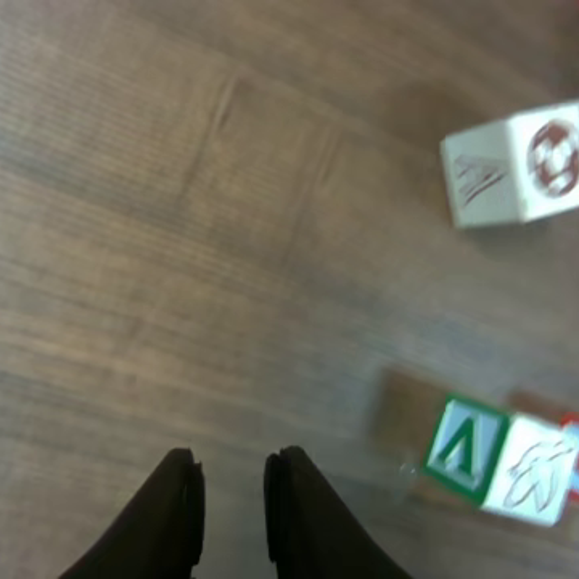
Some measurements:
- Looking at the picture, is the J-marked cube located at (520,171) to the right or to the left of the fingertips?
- right
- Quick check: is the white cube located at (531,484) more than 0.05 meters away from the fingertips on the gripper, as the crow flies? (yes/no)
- yes
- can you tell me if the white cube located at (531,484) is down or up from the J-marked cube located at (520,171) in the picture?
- down
